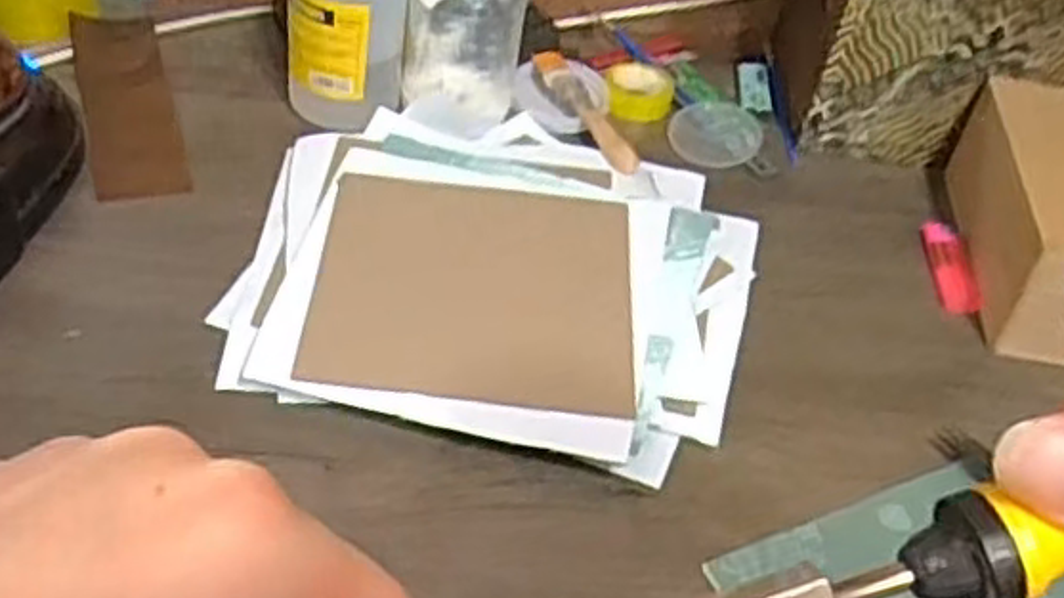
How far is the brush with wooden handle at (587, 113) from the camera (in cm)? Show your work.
Edge pixels: (539, 53), (631, 176)
True span ≈ 10.7 cm
Span in the image = √((631 − 539)² + (176 − 53)²) = 154 px
Focal length ≈ 1160 px
Depth = focal length × true span ÷ span in the image = 1160 × 10.7 ÷ 154 = 80.6 cm
